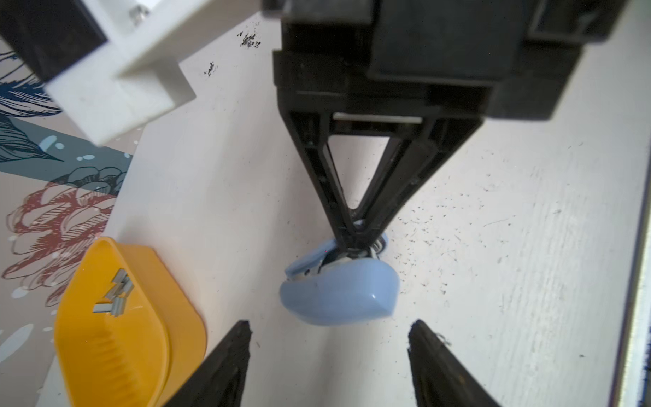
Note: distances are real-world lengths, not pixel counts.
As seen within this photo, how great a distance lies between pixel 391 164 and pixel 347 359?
0.211 metres

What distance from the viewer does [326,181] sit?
93 mm

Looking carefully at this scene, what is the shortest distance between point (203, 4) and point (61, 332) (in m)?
0.509

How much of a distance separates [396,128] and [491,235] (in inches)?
7.48

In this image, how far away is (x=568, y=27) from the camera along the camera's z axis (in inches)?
1.58

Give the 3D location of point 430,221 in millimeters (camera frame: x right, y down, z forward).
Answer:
(104, 16, 235)

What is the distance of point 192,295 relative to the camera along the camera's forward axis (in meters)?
0.348

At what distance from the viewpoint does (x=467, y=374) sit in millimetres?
68

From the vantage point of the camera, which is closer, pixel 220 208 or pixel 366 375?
pixel 366 375

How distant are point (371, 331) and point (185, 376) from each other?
0.747 feet

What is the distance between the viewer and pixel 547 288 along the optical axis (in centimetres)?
19.1

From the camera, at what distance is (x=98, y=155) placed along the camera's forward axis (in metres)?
0.477

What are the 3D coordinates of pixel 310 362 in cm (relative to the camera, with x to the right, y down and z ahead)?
(-1.6, 15.7, 25.9)

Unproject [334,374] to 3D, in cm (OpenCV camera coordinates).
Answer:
(1.0, 16.0, 24.6)

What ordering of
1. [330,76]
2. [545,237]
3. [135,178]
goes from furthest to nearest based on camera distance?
[135,178] > [545,237] > [330,76]

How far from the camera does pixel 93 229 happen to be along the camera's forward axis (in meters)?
0.499

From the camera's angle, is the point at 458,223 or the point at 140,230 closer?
the point at 458,223

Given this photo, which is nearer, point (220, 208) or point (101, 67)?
point (101, 67)

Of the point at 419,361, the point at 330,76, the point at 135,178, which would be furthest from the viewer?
the point at 135,178

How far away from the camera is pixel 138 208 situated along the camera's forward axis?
446 millimetres

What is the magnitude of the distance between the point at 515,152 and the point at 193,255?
417mm

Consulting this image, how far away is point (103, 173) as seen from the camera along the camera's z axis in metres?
0.492

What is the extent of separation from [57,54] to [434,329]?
271mm
